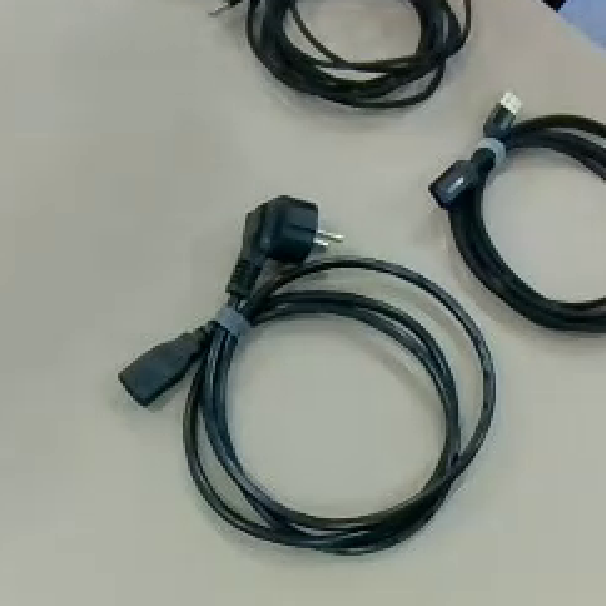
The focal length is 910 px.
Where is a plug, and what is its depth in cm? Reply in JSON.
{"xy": [164, 364], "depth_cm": 48.5}
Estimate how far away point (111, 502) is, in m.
0.476
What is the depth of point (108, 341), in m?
0.502
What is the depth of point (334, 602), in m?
0.468
